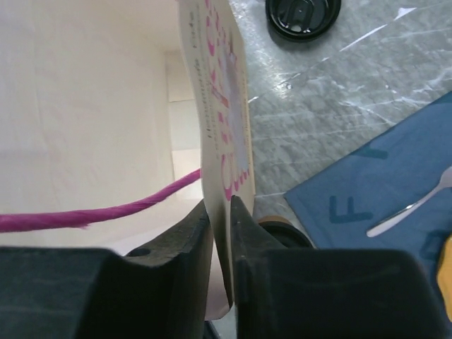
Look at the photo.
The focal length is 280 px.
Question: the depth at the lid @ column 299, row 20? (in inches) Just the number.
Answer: 13.8

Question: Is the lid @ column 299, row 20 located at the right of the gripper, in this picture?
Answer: Yep

